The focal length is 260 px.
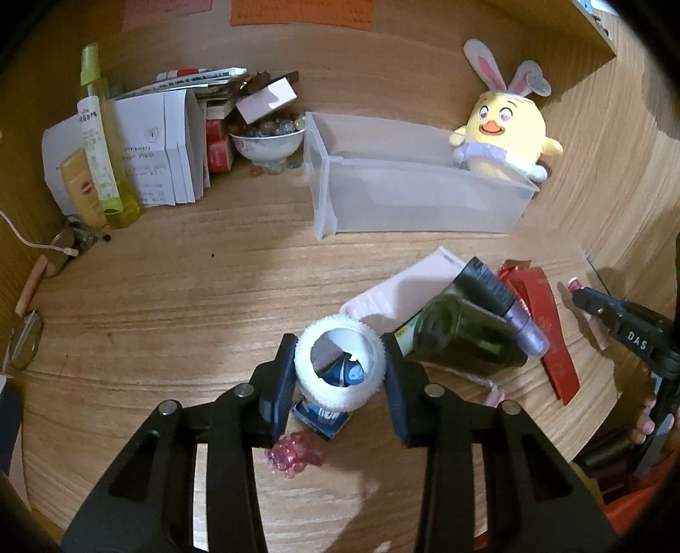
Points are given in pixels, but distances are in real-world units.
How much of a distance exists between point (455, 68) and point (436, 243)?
357mm

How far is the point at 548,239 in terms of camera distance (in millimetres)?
298

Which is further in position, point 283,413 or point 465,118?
point 465,118

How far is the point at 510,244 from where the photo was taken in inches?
10.55

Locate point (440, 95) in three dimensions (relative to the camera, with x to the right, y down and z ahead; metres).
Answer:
(0.179, -0.318, 0.361)

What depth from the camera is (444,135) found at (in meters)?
0.327

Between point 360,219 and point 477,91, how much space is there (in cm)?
40.4

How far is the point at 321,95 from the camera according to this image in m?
0.334

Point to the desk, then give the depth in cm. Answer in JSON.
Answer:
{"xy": [170, 306], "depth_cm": 16.6}

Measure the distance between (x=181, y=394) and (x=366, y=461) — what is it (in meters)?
0.115

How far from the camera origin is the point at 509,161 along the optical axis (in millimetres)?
295

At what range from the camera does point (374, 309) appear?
0.164 metres

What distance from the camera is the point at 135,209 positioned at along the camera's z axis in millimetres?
227

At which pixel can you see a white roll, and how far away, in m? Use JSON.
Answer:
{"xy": [340, 368], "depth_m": 0.127}

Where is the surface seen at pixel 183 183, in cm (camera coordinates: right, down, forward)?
(-16.8, -9.7, 23.2)

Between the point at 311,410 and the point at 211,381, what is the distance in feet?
0.210

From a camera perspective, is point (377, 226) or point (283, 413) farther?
point (377, 226)

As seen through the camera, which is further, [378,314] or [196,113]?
[196,113]

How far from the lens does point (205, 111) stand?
22.4cm
